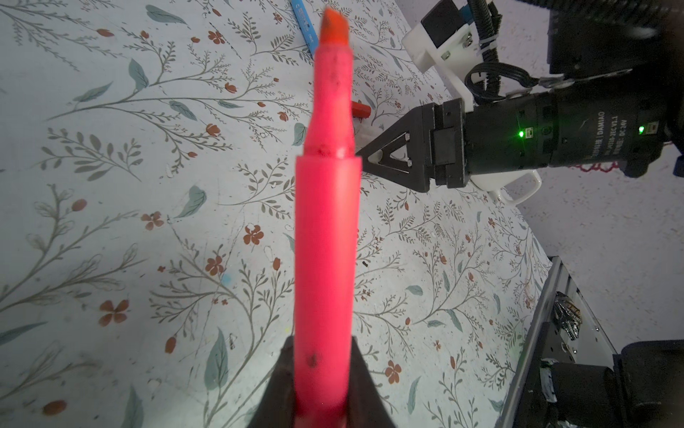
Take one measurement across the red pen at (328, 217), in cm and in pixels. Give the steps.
Actual span ≈ 1.5 cm
Edges: (295, 217), (358, 218)
Apparent span = √((358 − 295)² + (218 − 217)²) = 63 px
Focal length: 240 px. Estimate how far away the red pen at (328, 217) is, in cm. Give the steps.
Depth = focal length × actual span ÷ apparent span = 240 × 1.5 ÷ 63 = 5.7 cm
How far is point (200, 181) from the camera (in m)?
0.19
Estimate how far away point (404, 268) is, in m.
0.27
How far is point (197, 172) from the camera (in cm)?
19.1
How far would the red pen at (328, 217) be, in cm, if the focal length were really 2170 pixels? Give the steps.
Depth = focal length × actual span ÷ apparent span = 2170 × 1.5 ÷ 63 = 51.7 cm
